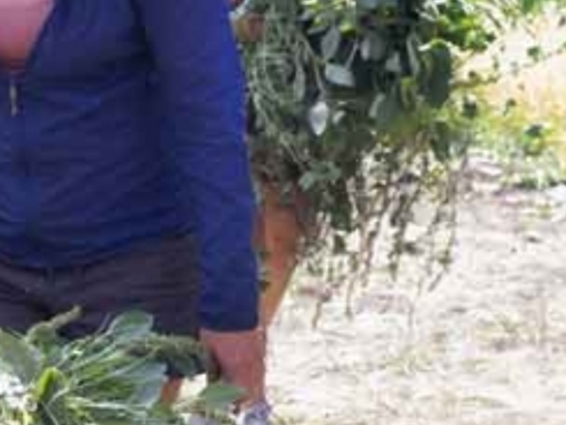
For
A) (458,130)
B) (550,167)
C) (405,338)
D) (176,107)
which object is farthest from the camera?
(550,167)

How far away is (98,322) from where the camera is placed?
12.3ft

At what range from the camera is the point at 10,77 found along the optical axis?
3.59m

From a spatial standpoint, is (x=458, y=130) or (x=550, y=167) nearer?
(x=458, y=130)

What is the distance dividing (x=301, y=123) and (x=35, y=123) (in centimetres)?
210

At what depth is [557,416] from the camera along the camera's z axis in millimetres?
6611

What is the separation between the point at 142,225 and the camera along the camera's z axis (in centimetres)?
376

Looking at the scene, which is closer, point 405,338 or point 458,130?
point 458,130

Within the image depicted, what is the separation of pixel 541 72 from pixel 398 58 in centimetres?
571

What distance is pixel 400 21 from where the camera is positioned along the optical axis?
5656 mm

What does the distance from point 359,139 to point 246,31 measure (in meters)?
0.38

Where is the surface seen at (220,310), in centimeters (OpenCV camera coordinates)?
(-9, 15, 353)

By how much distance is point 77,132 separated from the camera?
11.9 feet

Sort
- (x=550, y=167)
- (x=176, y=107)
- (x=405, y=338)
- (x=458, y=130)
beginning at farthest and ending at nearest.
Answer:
(x=550, y=167) > (x=405, y=338) > (x=458, y=130) > (x=176, y=107)

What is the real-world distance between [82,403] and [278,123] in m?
2.96

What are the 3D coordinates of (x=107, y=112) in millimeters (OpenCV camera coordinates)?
(-272, -156, 3625)

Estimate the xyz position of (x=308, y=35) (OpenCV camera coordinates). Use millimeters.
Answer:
(62, -431, 5716)

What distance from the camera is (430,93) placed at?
5.70 m

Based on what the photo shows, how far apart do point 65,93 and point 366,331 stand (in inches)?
161

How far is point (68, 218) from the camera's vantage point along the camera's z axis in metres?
3.71

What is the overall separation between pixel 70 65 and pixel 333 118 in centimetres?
210

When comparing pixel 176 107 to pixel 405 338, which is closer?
pixel 176 107

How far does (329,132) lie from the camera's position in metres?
5.68
